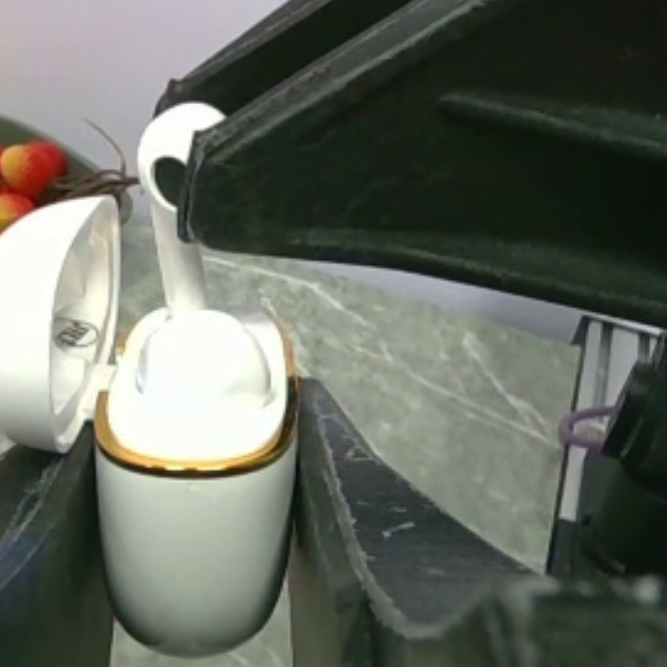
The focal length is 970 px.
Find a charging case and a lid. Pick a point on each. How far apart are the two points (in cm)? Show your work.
Charging case: pixel (190, 404), depth ≈ 10.3 cm
Lid: pixel (33, 323), depth ≈ 10.9 cm
Gap in the image plane ≈ 2.0 cm
Depth gap = 10.9 - 10.3 = 0.6 cm
Distance = √(gap in the image plane² + depth gap²) = √(2.0² + 0.6²) = 2.1 cm
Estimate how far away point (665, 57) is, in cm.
12.5
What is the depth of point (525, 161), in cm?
12.9
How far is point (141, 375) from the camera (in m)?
0.11
